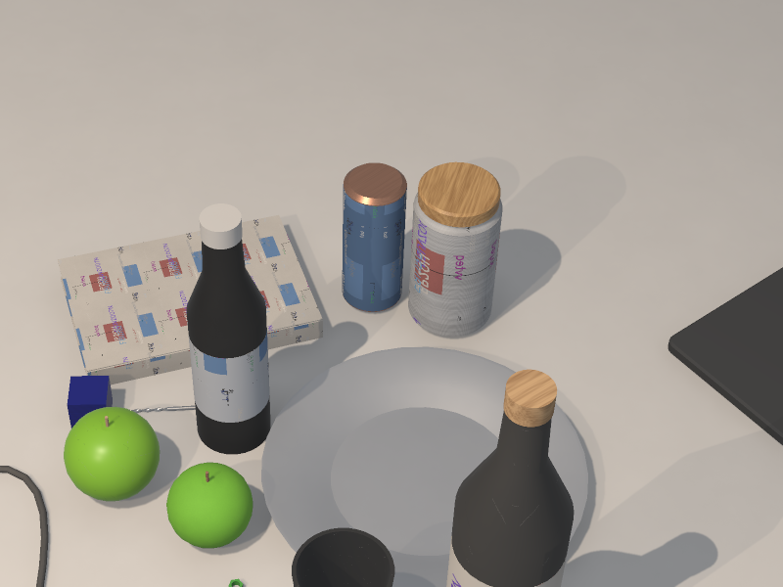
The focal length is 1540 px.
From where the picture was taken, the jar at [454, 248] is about 126 centimetres away.
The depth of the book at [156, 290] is 134 centimetres.
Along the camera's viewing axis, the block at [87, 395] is 124 centimetres out.
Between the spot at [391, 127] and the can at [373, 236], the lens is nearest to the can at [373, 236].
